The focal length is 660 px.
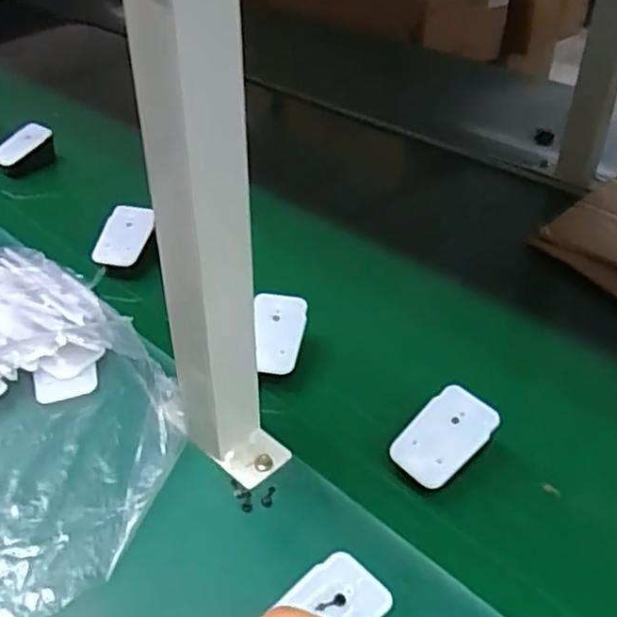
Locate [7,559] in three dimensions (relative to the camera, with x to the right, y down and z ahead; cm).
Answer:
(-17.4, 14.4, 39.9)

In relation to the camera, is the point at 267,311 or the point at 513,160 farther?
the point at 513,160

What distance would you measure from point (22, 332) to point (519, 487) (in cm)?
36.7

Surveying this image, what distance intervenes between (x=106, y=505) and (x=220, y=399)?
95 millimetres

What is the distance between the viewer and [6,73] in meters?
1.772

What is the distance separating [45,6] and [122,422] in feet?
4.683

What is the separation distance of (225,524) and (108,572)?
7.0cm

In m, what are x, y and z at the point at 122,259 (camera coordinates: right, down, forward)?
(-0.171, -0.046, 0.615)

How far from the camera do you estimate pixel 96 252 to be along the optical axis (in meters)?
0.622

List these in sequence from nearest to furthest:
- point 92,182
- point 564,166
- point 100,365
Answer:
point 100,365
point 564,166
point 92,182

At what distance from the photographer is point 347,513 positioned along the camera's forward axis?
410mm

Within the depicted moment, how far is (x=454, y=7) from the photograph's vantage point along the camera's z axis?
1.468 m

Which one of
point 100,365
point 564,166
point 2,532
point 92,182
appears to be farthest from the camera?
point 92,182

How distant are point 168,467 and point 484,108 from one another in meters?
0.791

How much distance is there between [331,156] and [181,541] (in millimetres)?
622

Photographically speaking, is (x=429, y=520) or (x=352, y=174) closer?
(x=429, y=520)

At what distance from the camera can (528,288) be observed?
2.297 feet

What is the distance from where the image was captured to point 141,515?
42.0 centimetres

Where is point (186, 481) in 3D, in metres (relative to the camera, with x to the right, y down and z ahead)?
(-0.078, 0.110, 0.436)

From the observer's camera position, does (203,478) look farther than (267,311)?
No

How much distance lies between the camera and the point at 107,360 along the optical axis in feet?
1.709

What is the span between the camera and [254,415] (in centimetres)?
46.2

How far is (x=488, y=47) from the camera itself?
1.719 metres
